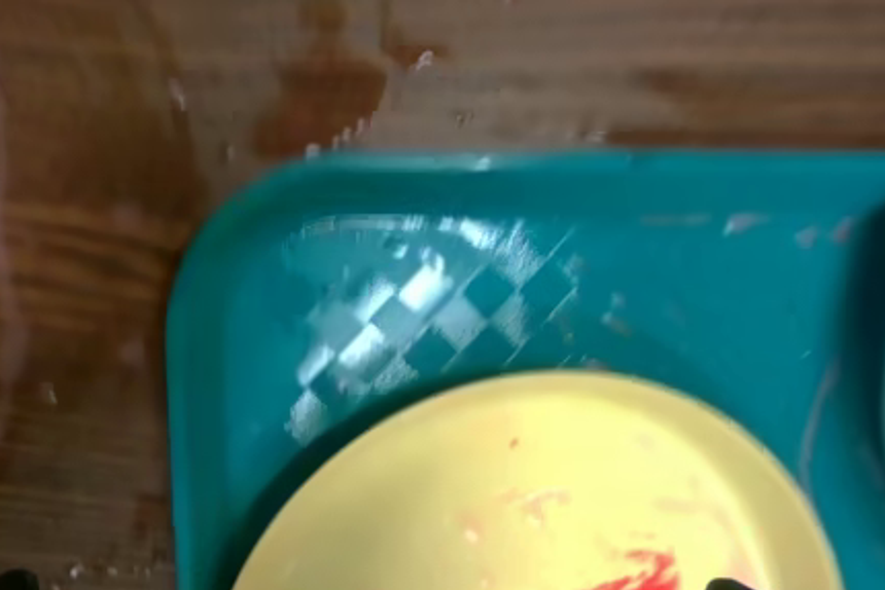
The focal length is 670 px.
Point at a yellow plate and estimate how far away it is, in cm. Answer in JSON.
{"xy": [480, 564], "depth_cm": 20.0}
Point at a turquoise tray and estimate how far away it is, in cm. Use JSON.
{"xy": [398, 276], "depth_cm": 19.1}
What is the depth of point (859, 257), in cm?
21.0
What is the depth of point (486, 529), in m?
0.198
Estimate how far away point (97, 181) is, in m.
0.179
